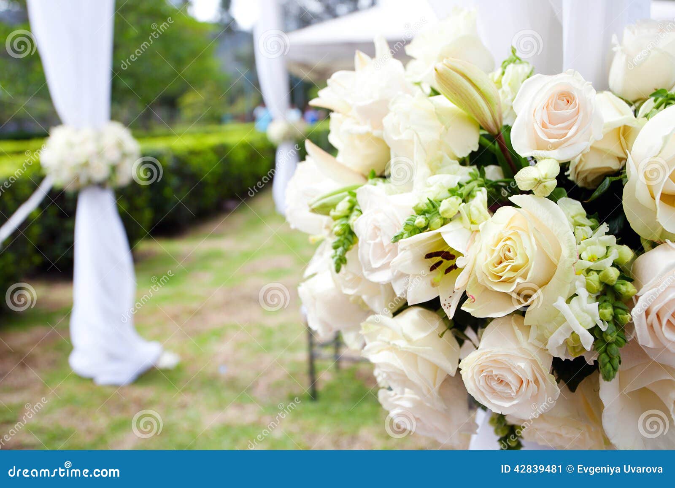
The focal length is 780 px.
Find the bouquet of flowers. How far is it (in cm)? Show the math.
Pixel: (90, 156)
Edge pixels: (40, 158), (140, 153)
Size in pixels = sqrt((140 - 40)**2 + (158 - 153)**2) = 100 px
Actual size ~ 27.9 cm
Distance = focal length * actual size / size in pixels = 780 * 27.9 / 100 = 217.6 cm
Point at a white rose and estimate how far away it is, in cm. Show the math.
Pixel: (522, 261)
Edge pixels: (491, 315), (554, 203)
Size in pixels = sqrt((554 - 491)**2 + (315 - 203)**2) = 129 px
Actual size ~ 8.8 cm
Distance = focal length * actual size / size in pixels = 780 * 8.8 / 129 = 53.2 cm
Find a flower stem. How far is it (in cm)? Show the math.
Pixel: (506, 152)
Edge pixels: (498, 133), (515, 173)
Size in pixels = sqrt((515 - 498)**2 + (173 - 133)**2) = 43 px
Actual size ~ 3.3 cm
Distance = focal length * actual size / size in pixels = 780 * 3.3 / 43 = 59.9 cm
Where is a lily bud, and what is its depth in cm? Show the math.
Pixel: (471, 92)
Edge pixels: (442, 61), (501, 130)
Size in pixels = sqrt((501 - 442)**2 + (130 - 61)**2) = 91 px
Actual size ~ 6.7 cm
Distance = focal length * actual size / size in pixels = 780 * 6.7 / 91 = 57.4 cm
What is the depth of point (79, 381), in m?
2.228
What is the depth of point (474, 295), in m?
0.552
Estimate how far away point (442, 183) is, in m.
0.568
